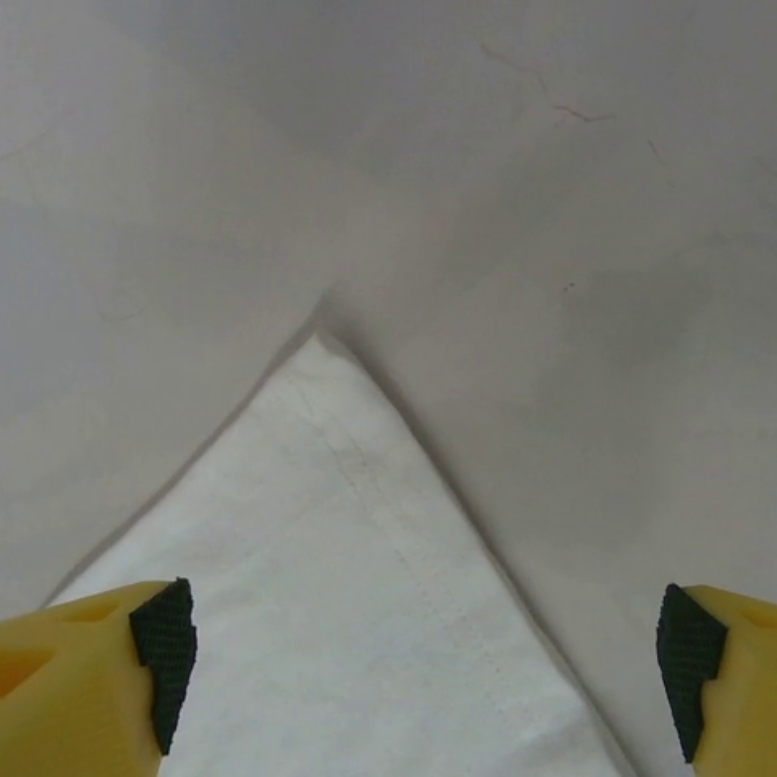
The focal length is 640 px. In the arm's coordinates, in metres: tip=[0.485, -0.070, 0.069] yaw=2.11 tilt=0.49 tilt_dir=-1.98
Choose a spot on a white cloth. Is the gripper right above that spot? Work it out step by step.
White cloth: at (368, 648)
Where the gripper would land: (494, 521)
Gap right in the picture: about -0.031 m
Gap up in the picture: about -0.035 m
Picture right, in the arm's axes = (cos(yaw), sin(yaw)) = (cos(2.11), sin(2.11)) = (-0.513, 0.858)
Picture up, in the arm's axes = (-sin(yaw), cos(yaw)) = (-0.858, -0.513)
Move = gap right * picture right + gap up * picture up = -0.031 * (-0.513, 0.858) + (-0.035) * (-0.858, -0.513) = (0.046, -0.009) m
Goal = tip + move = (0.485, -0.070) + (0.046, -0.009) = (0.531, -0.079) m
Length of the move = sqrt(0.046^2 + (-0.009)^2) = 0.047 m
Lined up (within 0.02 m)? 0.047 >= 0.02, so no
